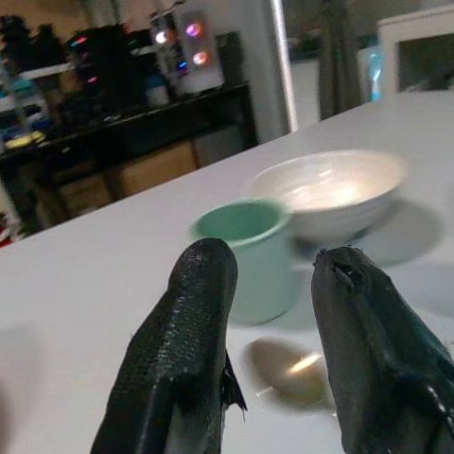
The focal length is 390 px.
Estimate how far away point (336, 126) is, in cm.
86.2
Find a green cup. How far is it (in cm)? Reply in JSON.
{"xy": [249, 251], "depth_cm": 28.3}
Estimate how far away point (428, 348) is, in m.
0.064
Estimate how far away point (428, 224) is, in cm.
39.8
